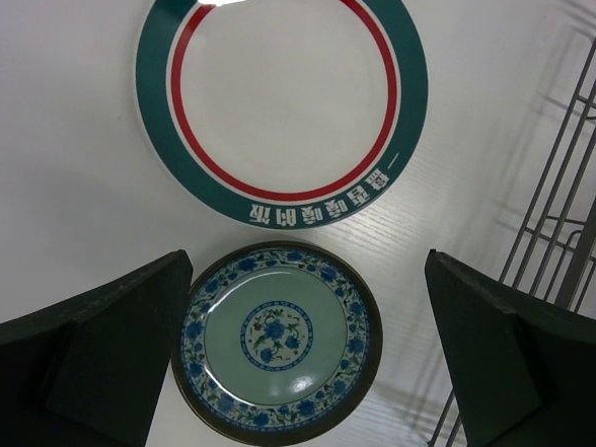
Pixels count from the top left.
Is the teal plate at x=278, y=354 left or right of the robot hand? left
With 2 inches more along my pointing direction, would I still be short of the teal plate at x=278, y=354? No.
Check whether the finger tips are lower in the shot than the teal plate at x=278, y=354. No.
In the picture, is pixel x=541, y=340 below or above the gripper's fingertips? Below.
